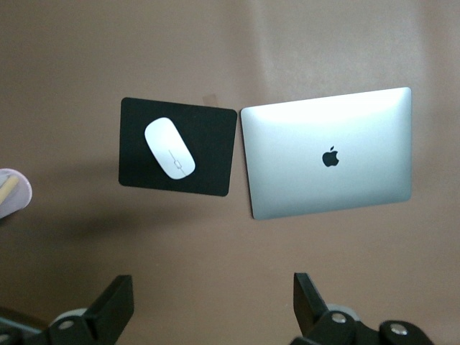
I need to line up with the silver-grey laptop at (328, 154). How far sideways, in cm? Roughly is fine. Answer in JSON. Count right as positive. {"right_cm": 18}
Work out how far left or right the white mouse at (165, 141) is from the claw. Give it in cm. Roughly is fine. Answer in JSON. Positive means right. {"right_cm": -10}
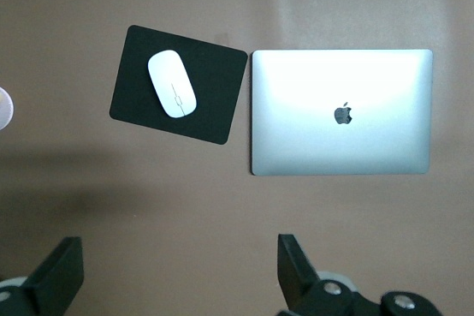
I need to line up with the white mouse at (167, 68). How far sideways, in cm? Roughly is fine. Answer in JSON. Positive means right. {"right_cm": -5}
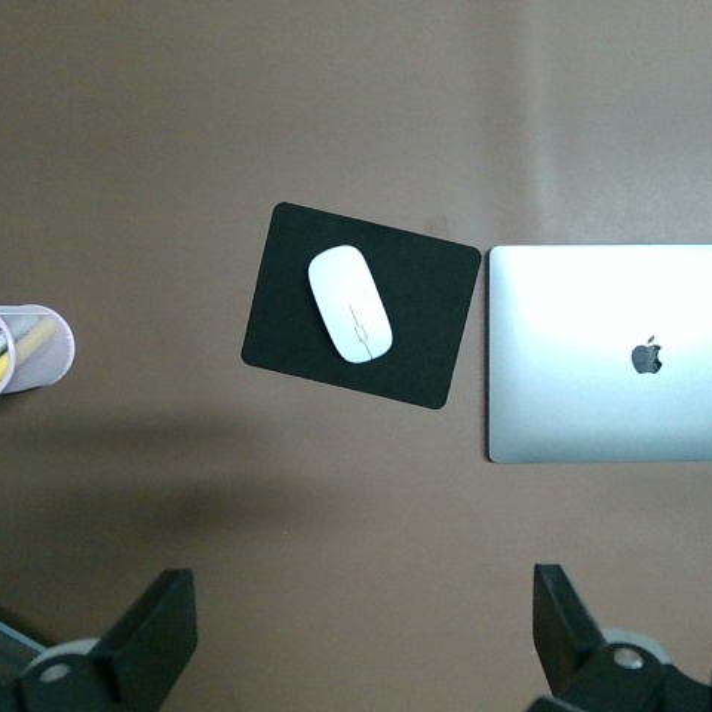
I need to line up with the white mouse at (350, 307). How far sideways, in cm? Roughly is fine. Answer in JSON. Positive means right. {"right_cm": -4}
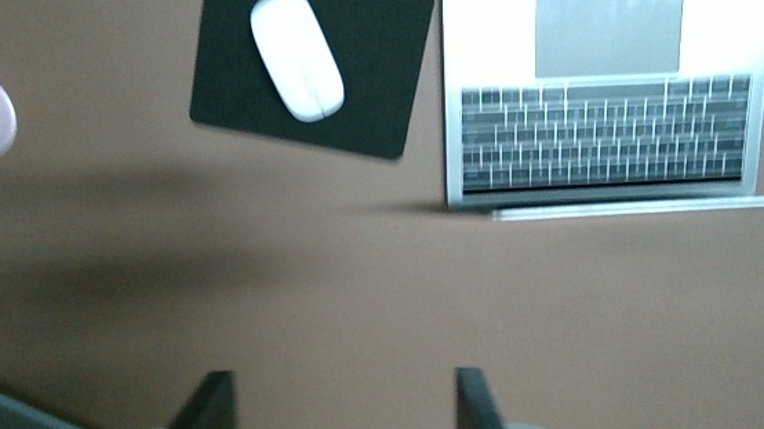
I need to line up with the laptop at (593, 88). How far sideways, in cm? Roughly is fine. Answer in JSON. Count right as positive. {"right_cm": 21}
